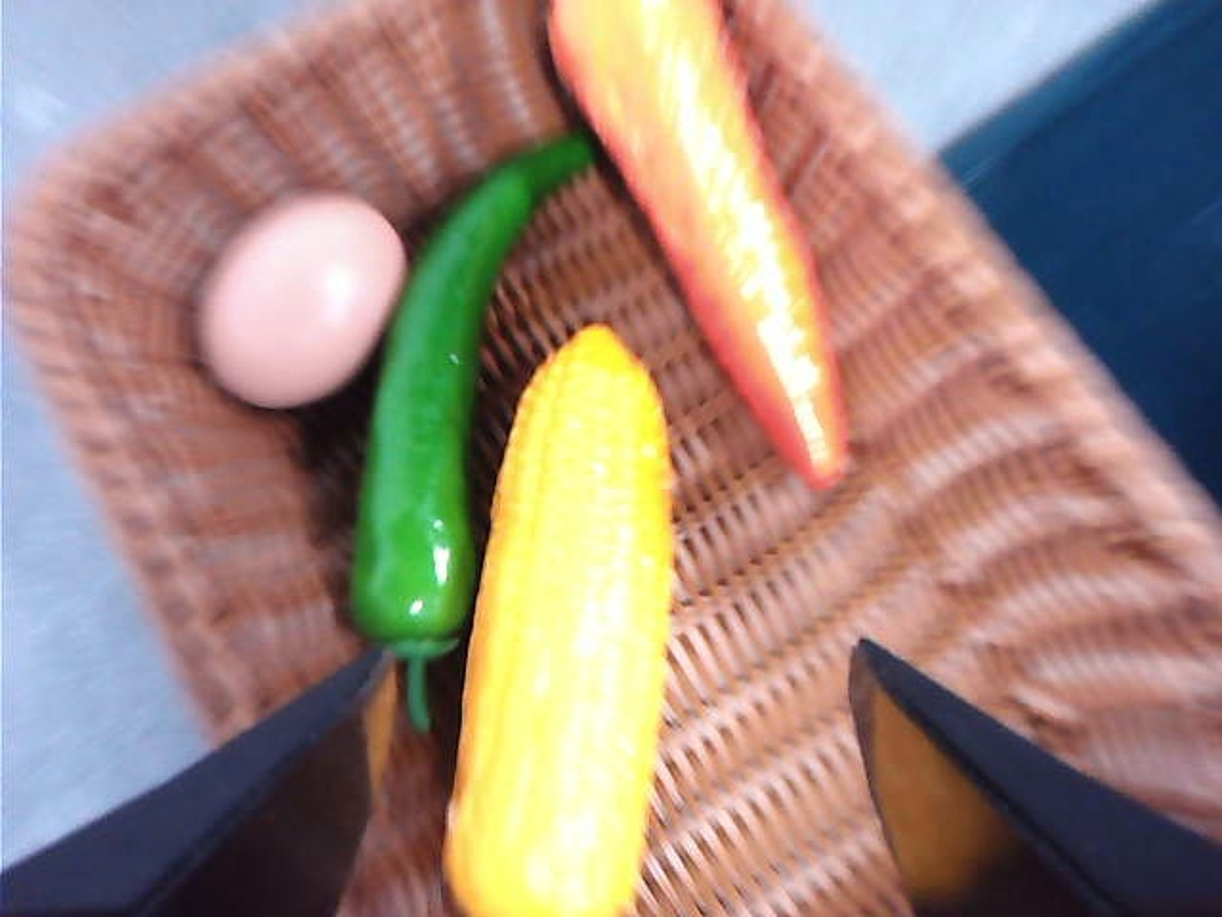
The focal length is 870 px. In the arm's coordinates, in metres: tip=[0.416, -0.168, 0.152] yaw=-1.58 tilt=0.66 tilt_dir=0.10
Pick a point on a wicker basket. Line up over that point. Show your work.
Wicker basket: pixel (955, 497)
Spot straight below the gripper: (658, 686)
Gap right in the picture ≈ 0.074 m
Gap up in the picture ≈ 0.047 m
Picture right, in the arm's axes = (cos(yaw), sin(yaw)) = (cos(-1.58), sin(-1.58)) = (-0.009, -1.000)
Picture up, in the arm's axes = (-sin(yaw), cos(yaw)) = (1.000, -0.009)
Move = gap right × picture right + gap up × picture up = 0.074 × (-0.009, -1.000) + 0.047 × (1.000, -0.009) = (0.046, -0.074) m
Target = tip + move = (0.416, -0.168) + (0.046, -0.074) = (0.462, -0.242) m
Distance to move = √(0.046² + (-0.074)²) = 0.087 m
Lined up already (within 0.02 m)? 0.087 ≥ 0.02, so no
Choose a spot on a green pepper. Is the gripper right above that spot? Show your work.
Green pepper: pixel (430, 440)
Spot straight below the gripper: (658, 686)
Gap right in the picture ≈ -0.056 m
Gap up in the picture ≈ 0.060 m
Picture right, in the arm's axes = (cos(yaw), sin(yaw)) = (cos(-1.58), sin(-1.58)) = (-0.009, -1.000)
Picture up, in the arm's axes = (-sin(yaw), cos(yaw)) = (1.000, -0.009)
Move = gap right × picture right + gap up × picture up = -0.056 × (-0.009, -1.000) + 0.060 × (1.000, -0.009) = (0.061, 0.055) m
Target = tip + move = (0.416, -0.168) + (0.061, 0.055) = (0.477, -0.113) m
Distance to move = √(0.061² + 0.055²) = 0.082 m
Lined up (within 0.02 m)? 0.082 ≥ 0.02, so no
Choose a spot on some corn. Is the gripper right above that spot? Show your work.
Corn: pixel (564, 650)
Spot straight below the gripper: (658, 686)
Gap right in the picture ≈ -0.019 m
Gap up in the picture ≈ 0.008 m
Picture right, in the arm's axes = (cos(yaw), sin(yaw)) = (cos(-1.58), sin(-1.58)) = (-0.009, -1.000)
Picture up, in the arm's axes = (-sin(yaw), cos(yaw)) = (1.000, -0.009)
Move = gap right × picture right + gap up × picture up = -0.019 × (-0.009, -1.000) + 0.008 × (1.000, -0.009) = (0.008, 0.019) m
Target = tip + move = (0.416, -0.168) + (0.008, 0.019) = (0.424, -0.149) m
Distance to move = √(0.008² + 0.019²) = 0.021 m
Lined up (within 0.02 m)? 0.021 ≥ 0.02, so no
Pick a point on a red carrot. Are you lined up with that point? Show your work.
Red carrot: pixel (707, 191)
Spot straight below the gripper: (658, 686)
Gap right in the picture ≈ 0.015 m
Gap up in the picture ≈ 0.117 m
Picture right, in the arm's axes = (cos(yaw), sin(yaw)) = (cos(-1.58), sin(-1.58)) = (-0.009, -1.000)
Picture up, in the arm's axes = (-sin(yaw), cos(yaw)) = (1.000, -0.009)
Move = gap right × picture right + gap up × picture up = 0.015 × (-0.009, -1.000) + 0.117 × (1.000, -0.009) = (0.117, -0.016) m
Target = tip + move = (0.416, -0.168) + (0.117, -0.016) = (0.533, -0.184) m
Distance to move = √(0.117² + (-0.016)²) = 0.118 m
Lined up (within 0.02 m)? 0.118 ≥ 0.02, so no
